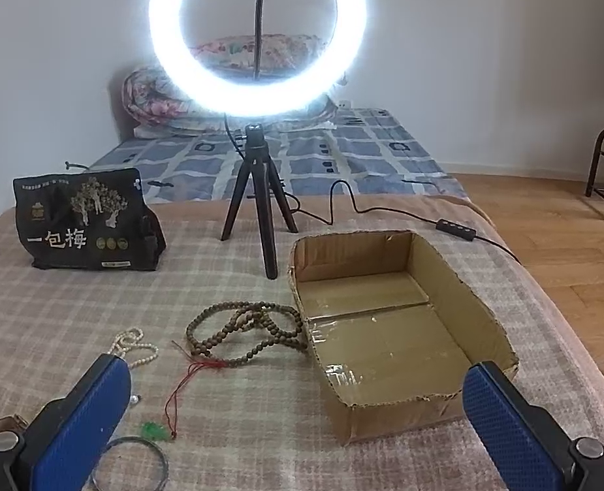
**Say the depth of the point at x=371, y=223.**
about 0.675 meters

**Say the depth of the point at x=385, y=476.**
about 0.282 meters

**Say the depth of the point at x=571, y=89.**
about 1.623 meters

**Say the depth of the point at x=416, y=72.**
about 1.654 meters

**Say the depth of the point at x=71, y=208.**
about 0.519 meters

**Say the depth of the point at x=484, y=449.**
about 0.292 meters

